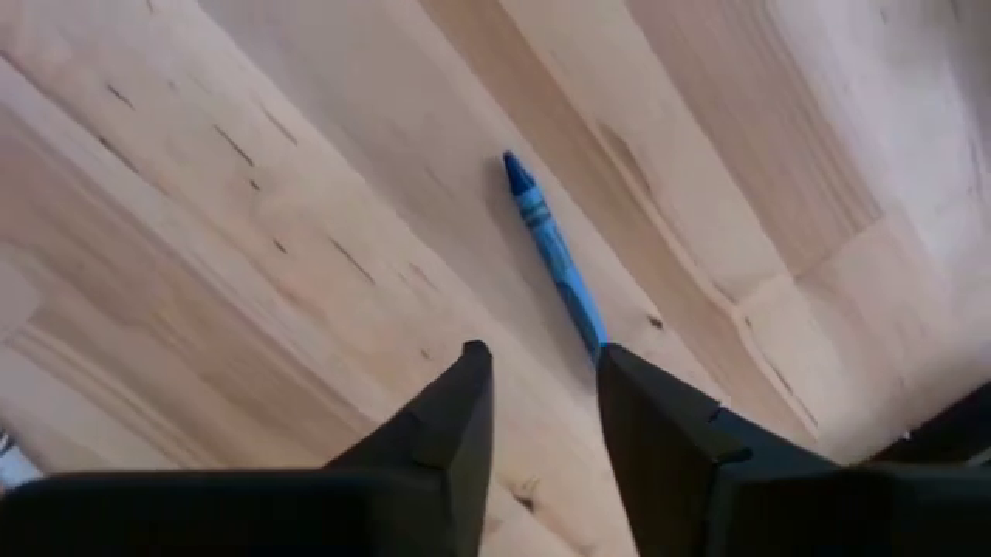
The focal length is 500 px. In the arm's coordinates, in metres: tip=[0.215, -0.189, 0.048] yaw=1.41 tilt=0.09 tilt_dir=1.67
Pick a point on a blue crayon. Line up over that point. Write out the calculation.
Blue crayon: pixel (553, 257)
Going straight down, the gripper lands at: (521, 275)
Error right in the image ≈ 0.010 m
Error up in the image ≈ 0.007 m
Image right, in the arm's axes = (cos(yaw), sin(yaw)) = (cos(1.41), sin(1.41)) = (0.160, 0.987)
Image up, in the arm's axes = (-sin(yaw), cos(yaw)) = (-0.987, 0.160)
Move = error right * image right + error up * image up = 0.010 * (0.160, 0.987) + 0.007 * (-0.987, 0.160) = (-0.005, 0.011) m
Target = tip + move = (0.215, -0.189) + (-0.005, 0.011) = (0.210, -0.178) m
Distance to move = sqrt((-0.005)^2 + 0.011^2) = 0.012 m
Already lined up (within 0.02 m)? 0.012 < 0.02, so yes
